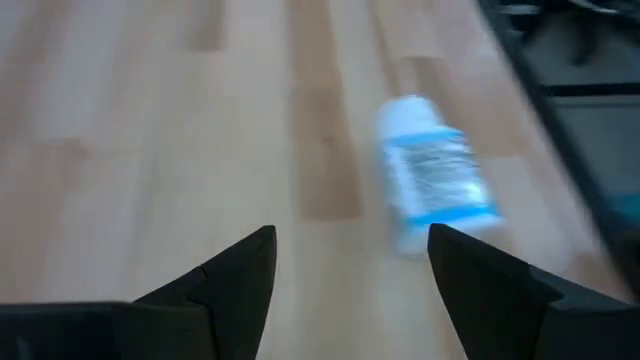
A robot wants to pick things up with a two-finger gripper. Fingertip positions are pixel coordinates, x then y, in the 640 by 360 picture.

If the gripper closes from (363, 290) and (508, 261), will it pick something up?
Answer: No

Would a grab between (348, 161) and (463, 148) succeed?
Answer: Yes

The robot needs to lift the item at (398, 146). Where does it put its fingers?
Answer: [[345, 193], [483, 174]]

